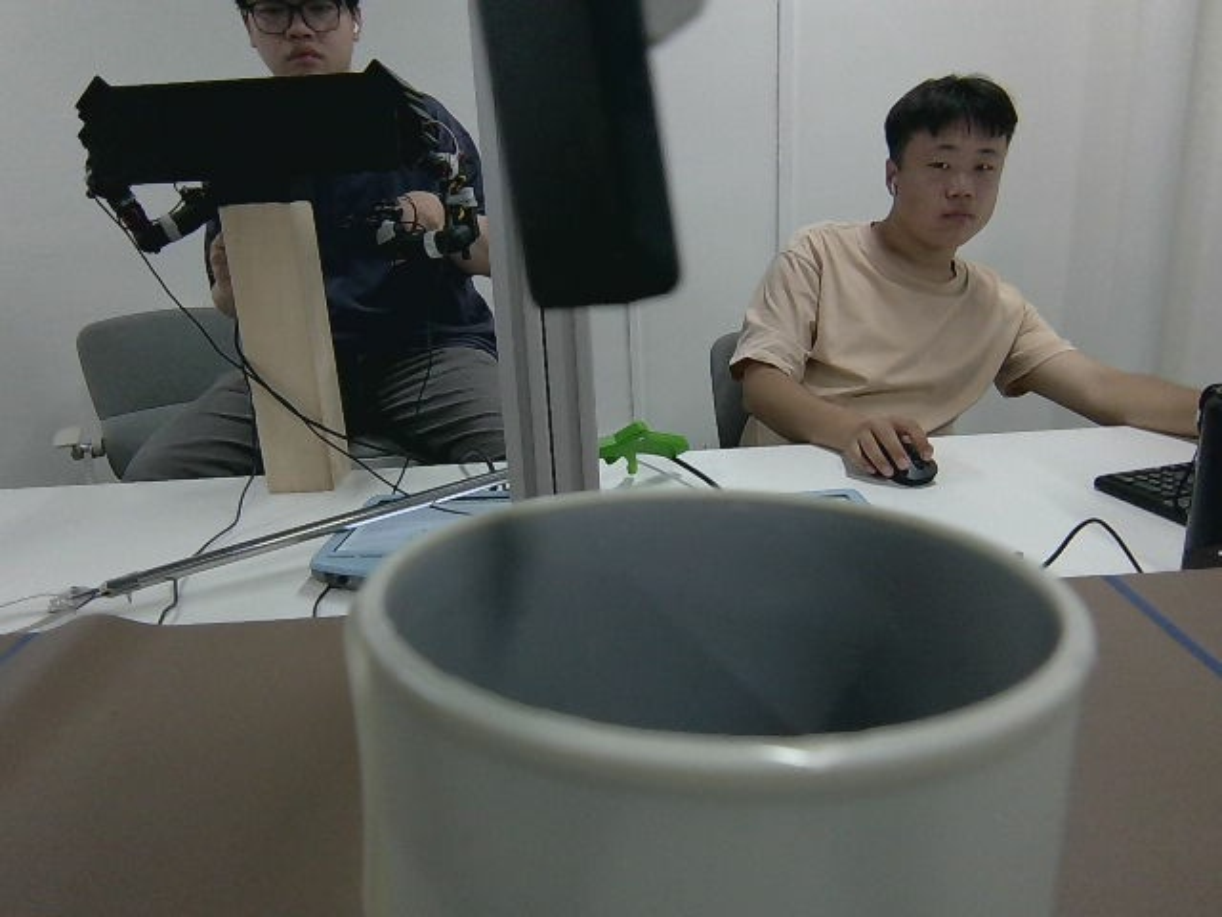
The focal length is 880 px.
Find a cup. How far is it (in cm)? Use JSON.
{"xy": [711, 705], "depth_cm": 14.9}
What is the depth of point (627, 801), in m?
0.08
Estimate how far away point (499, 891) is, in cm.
8.5
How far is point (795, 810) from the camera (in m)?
0.08
